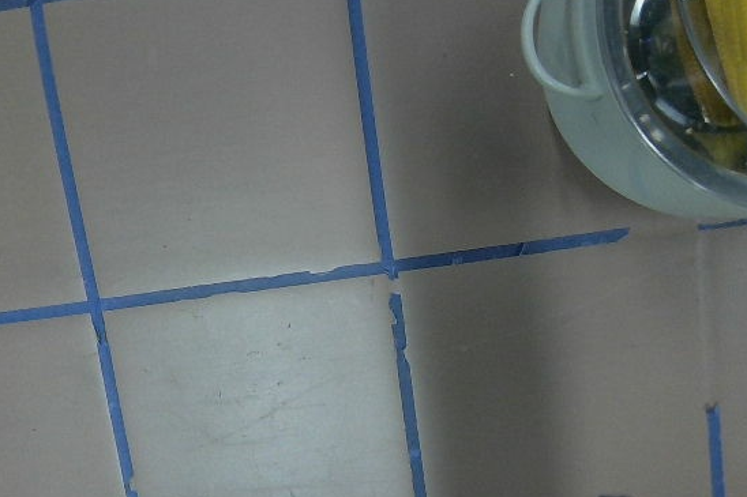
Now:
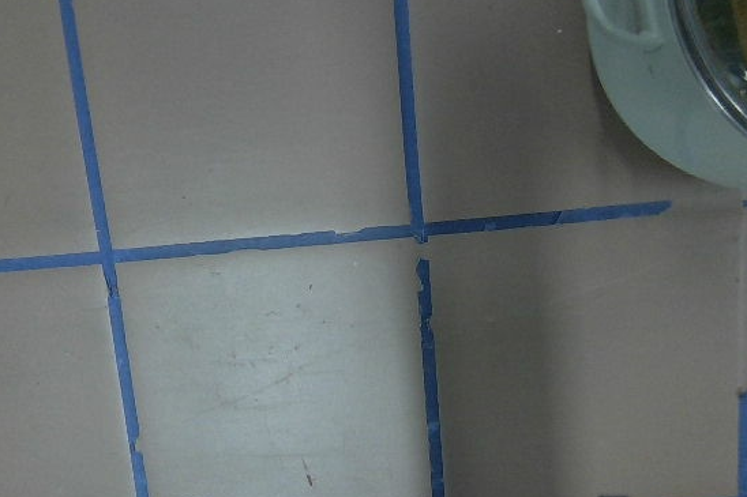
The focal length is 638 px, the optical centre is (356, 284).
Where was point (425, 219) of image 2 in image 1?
[395, 256]
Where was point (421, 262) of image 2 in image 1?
[393, 296]
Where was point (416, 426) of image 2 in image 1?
[398, 454]
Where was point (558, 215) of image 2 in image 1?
[521, 247]
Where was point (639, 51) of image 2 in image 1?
[580, 97]
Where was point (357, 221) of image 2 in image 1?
[331, 261]
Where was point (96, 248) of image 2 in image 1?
[84, 298]
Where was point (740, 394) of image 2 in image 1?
[708, 408]
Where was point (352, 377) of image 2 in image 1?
[334, 410]
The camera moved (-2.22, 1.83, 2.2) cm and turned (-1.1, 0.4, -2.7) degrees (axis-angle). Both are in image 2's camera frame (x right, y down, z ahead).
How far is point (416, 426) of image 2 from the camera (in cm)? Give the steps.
In image 1: (398, 454)
Lens distortion: small
With the camera's turn undone = (398, 454) rotated by (1.1, -0.4, 2.7) degrees = (386, 443)
Shift in x = 386 - 416 = -30 px
Pixels from centre = 386 - 356 = 30 px
Depth = (focal length * move right - pixels from centre * move ahead) / shift = (638 * (-2.22) - 30 * 2.2) / (-30) = (-1416.36 - 66) / (-30) = -1482.36 / (-30) = 49.4 cm
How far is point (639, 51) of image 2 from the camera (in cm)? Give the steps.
In image 1: (580, 97)
Lens distortion: small
With the camera's turn undone = (580, 97) rotated by (1.1, -0.4, 2.7) degrees = (585, 95)
Shift in x = 585 - 639 = -54 px
Pixels from centre = 585 - 356 = 229 px
Depth = (focal length * move right - pixels from centre * move ahead) / shift = (638 * (-2.22) - 229 * 2.2) / (-54) = (-1416.36 - 503.8) / (-54) = -1920.16 / (-54) = 35.6 cm
